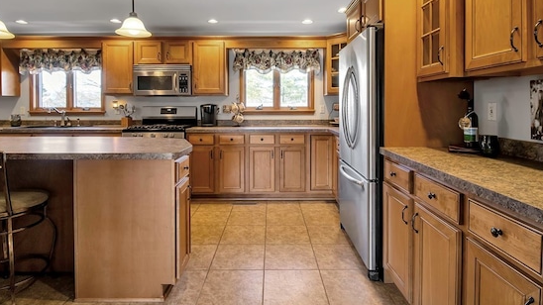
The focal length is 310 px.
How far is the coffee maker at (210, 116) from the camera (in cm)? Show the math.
Edge pixels: (209, 103), (209, 126)
Physical size ≈ 31.4 cm
Size in the image = 126 - 103 = 23 px
Depth = focal length × physical size / size in the image = 310 × 31.4 / 23 = 423.2 cm
